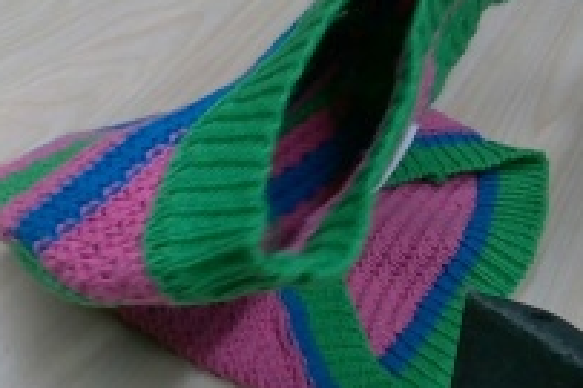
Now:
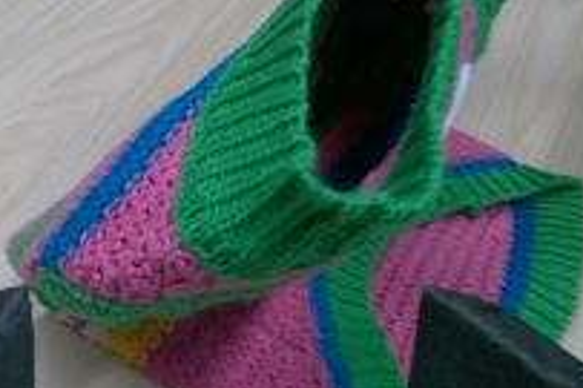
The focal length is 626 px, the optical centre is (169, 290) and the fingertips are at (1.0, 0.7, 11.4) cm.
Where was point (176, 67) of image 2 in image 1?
[214, 40]
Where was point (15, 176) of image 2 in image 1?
[54, 125]
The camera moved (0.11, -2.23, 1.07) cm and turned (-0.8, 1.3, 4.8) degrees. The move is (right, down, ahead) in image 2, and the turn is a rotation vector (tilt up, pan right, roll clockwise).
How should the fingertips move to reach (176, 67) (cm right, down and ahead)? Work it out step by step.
Match in image 1: (214, 40)
Lens distortion: small
Without the rotation = (214, 40) rotated by (0.8, -1.3, -4.8) degrees = (178, 28)
Shift in y = 28 − 67 = -39 px
Pixels from centre = 28 − 290 = -262 px
Depth = (focal length × move down − pixels from centre × move ahead) / shift = (626 × (-2.23) − (-262) × 1.07) / (-39) = (-1395.98 − (-280.34)) / (-39) = -1115.64 / (-39) = 28.6 cm
Right of the camera = (x − centre x) × depth / focal length = (176 − 169) × 28.6 / 626 = 0.3 cm
Down from the camera = (y − centre y) × depth / focal length = (67 − 290) × 28.6 / 626 = -10.2 cm
Offset = (right, down, depth) − fingertips = (0.3, -10.2, 28.6) − (1.0, 0.7, 11.4) = (-0.7, -10.9, 17.2) cm
If I closed now, would that point be between the fingertips? no
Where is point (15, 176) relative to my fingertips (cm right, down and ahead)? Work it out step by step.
Match in image 1: (54, 125)
Lens distortion: small
Without the rotation = (54, 125) rotated by (0.8, -1.3, -4.8) degrees = (25, 126)
Shift in y = 126 − 176 = -50 px
Pixels from centre = 126 − 290 = -164 px
Depth = (focal length × move down − pixels from centre × move ahead) / shift = (626 × (-2.23) − (-164) × 1.07) / (-50) = (-1395.98 − (-175.48)) / (-50) = -1220.5 / (-50) = 24.4 cm
Right of the camera = (x − centre x) × depth / focal length = (15 − 169) × 24.4 / 626 = -6.0 cm
Down from the camera = (y − centre y) × depth / focal length = (176 − 290) × 24.4 / 626 = -4.4 cm
Offset = (right, down, depth) − fingertips = (-6.0, -4.4, 24.4) − (1.0, 0.7, 11.4) = (-7.0, -5.1, 13.0) cm
If I closed now, would that point be between the fingertips? no
